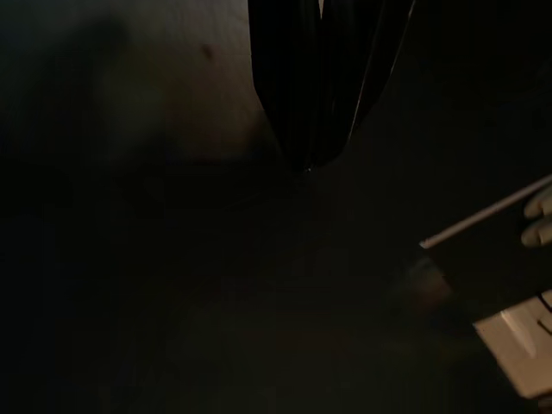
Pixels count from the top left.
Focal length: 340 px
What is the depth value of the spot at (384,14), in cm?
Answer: The depth is 6.2 cm.
